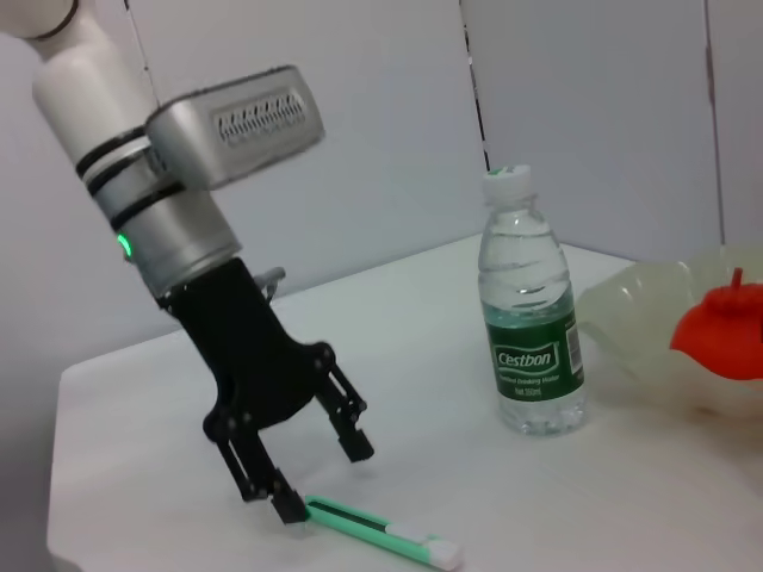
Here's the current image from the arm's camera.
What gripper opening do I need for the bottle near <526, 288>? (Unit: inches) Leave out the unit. 2.3
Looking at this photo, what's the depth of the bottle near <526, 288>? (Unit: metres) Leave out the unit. 0.456
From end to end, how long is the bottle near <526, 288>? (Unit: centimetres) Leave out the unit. 17.9
